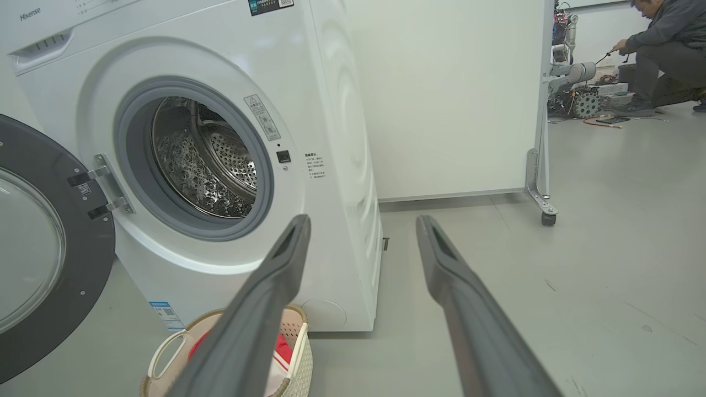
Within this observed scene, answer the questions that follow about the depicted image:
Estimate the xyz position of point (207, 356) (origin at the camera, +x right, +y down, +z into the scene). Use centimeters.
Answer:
(-3.2, 3.0, 5.9)

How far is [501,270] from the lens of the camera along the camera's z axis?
0.78 metres

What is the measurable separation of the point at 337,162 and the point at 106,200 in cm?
49.1

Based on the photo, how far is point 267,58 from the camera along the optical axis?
399mm

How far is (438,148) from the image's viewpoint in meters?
1.01

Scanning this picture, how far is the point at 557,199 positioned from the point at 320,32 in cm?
111.7

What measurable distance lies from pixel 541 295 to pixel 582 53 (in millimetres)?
3115

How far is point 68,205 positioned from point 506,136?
3.981 ft

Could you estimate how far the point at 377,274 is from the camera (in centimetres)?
80.8

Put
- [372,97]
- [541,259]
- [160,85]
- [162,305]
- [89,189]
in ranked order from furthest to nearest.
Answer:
1. [372,97]
2. [541,259]
3. [162,305]
4. [89,189]
5. [160,85]

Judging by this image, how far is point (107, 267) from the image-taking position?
0.53 metres

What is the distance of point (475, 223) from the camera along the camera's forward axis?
3.371 feet

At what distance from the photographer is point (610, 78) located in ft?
7.89

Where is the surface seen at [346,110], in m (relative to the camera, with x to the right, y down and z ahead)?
(-0.011, -0.240, 0.588)

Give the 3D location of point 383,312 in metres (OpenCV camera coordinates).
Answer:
(0.085, 0.248, 0.726)

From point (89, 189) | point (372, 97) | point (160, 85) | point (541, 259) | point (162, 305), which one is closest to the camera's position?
point (160, 85)

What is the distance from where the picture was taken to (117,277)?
111.2 centimetres

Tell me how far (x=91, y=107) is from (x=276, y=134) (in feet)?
1.19

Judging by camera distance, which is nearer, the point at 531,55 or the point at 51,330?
the point at 51,330

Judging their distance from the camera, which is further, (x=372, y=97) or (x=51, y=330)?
(x=372, y=97)

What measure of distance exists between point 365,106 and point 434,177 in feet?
1.25

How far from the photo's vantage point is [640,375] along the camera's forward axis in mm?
467

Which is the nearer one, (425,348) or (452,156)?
(425,348)
